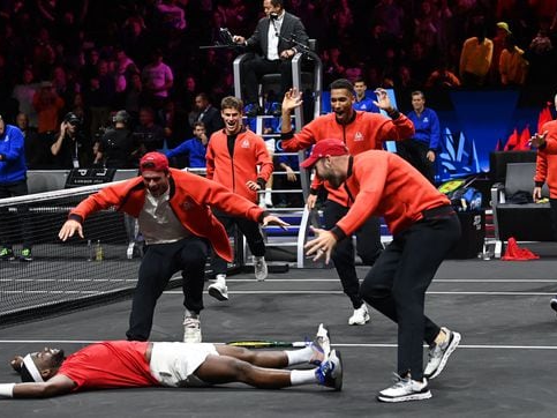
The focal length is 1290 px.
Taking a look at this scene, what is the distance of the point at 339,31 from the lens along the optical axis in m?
24.0

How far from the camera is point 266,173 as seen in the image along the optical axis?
1438 cm

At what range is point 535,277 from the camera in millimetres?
15478

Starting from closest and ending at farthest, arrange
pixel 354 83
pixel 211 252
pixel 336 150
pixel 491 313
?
pixel 336 150
pixel 491 313
pixel 211 252
pixel 354 83

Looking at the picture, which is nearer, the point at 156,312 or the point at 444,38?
the point at 156,312

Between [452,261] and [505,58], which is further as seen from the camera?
[505,58]

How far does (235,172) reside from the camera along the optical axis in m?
14.7

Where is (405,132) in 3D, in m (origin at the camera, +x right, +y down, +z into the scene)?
(1.18, -0.72, 12.00)

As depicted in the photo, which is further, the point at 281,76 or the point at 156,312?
the point at 281,76

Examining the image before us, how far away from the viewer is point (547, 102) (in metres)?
21.3

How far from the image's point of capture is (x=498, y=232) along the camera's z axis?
60.4ft

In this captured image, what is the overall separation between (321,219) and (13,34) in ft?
35.2

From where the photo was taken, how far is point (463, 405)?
27.0 ft

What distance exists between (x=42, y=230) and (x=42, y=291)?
4620 millimetres

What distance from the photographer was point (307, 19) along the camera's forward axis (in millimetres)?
24104

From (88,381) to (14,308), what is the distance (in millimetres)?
5221

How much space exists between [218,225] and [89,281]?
237 inches

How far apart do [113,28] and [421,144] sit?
26.0 feet

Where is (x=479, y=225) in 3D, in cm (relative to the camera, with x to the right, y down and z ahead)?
(287, 24, 1838)

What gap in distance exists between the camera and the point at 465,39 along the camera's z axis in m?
22.9

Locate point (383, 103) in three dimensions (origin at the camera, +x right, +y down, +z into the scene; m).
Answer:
(0.91, -0.92, 11.21)

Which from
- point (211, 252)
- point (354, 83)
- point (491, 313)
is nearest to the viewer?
point (491, 313)

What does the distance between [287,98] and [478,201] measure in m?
7.20
